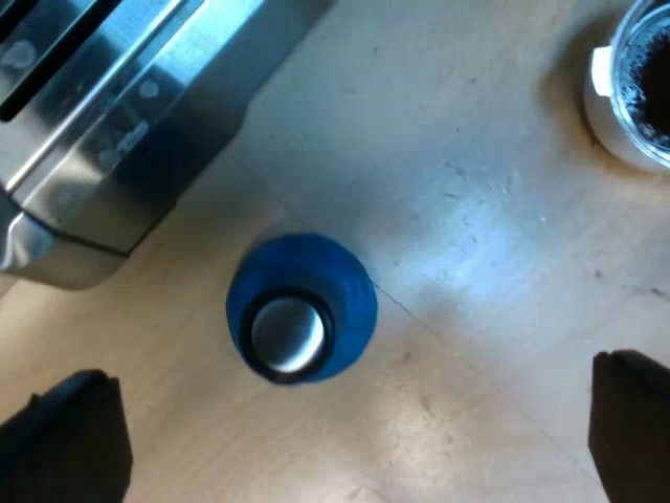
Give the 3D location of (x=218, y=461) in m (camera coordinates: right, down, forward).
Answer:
(-0.045, 0.069, 0.227)

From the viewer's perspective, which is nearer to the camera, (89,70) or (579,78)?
(89,70)

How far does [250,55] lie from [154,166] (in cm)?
4.2

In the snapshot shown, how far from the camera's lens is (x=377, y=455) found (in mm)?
226

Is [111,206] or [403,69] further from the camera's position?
[403,69]

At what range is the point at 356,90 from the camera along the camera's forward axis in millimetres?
223

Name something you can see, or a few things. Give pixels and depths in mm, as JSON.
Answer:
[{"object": "espresso machine", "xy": [105, 126], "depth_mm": 169}, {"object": "blue tamper", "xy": [302, 308], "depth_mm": 156}, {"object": "round white-rimmed container", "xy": [639, 84], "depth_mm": 202}]

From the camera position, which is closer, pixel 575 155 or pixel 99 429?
pixel 99 429

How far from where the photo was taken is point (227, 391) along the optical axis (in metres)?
0.226

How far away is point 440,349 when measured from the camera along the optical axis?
0.225 meters

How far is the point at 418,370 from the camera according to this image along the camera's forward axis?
0.740 feet

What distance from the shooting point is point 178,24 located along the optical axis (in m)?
0.168

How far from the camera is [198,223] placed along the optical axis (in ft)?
0.735

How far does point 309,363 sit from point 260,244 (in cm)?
7.6

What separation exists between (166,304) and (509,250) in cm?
12.2

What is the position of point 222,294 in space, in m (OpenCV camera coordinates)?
(-0.043, 0.010, 0.225)

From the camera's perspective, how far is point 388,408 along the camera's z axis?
0.742 ft

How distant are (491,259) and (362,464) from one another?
86 mm
